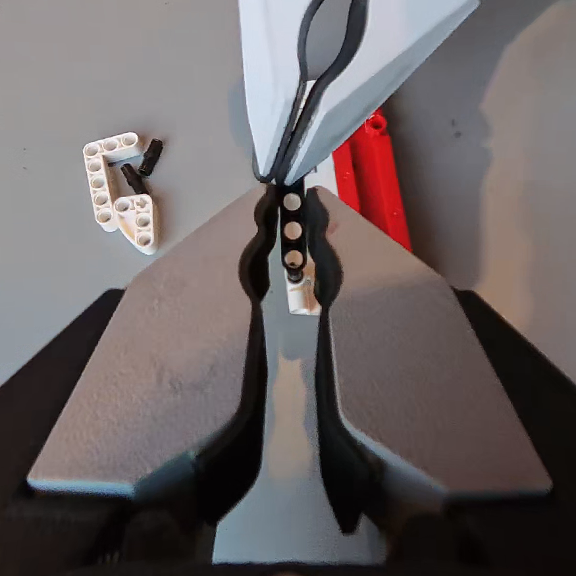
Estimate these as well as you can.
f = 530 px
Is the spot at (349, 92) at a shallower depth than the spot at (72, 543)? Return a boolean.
false

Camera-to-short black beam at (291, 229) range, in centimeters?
~14.1 cm

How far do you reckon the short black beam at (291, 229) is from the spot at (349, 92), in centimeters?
~3.9 cm

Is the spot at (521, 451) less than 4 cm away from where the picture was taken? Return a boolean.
false

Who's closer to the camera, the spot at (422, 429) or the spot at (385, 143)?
the spot at (422, 429)

